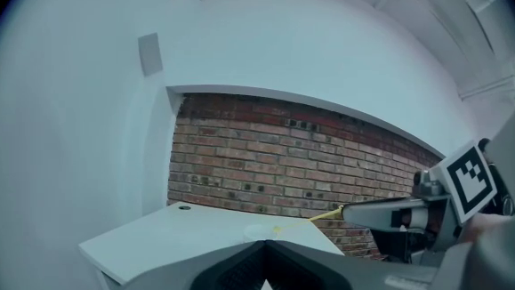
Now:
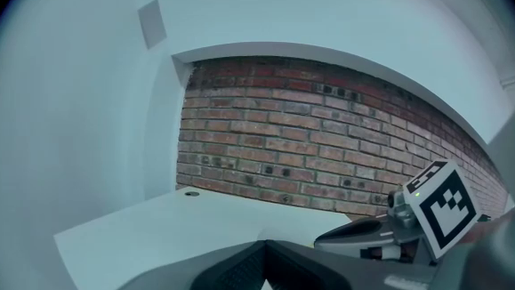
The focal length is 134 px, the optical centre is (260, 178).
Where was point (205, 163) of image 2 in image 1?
[194, 181]
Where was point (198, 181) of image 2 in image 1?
[188, 197]
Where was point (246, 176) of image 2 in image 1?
[229, 192]
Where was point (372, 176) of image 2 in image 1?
[329, 188]
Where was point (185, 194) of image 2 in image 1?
[179, 208]
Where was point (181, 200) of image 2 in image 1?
[176, 213]
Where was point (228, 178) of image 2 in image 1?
[214, 194]
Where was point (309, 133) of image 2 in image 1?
[278, 158]
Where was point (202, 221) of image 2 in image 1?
[200, 227]
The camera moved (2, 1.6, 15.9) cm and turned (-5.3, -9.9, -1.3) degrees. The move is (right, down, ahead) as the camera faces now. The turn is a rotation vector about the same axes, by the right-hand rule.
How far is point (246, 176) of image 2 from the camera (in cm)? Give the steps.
Same point in image 1: (229, 192)
Lens distortion: small
Corrected for the turn = (229, 192) rotated by (5.3, 9.9, 1.3) degrees = (253, 179)
Parallax in x = 253 − 246 = 7 px, too small to triangulate
Estimated depth ≈ 59.8 cm
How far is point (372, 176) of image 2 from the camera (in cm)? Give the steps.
Same point in image 1: (329, 188)
Lens distortion: too large to triangulate
Estimated depth ≈ 51.4 cm
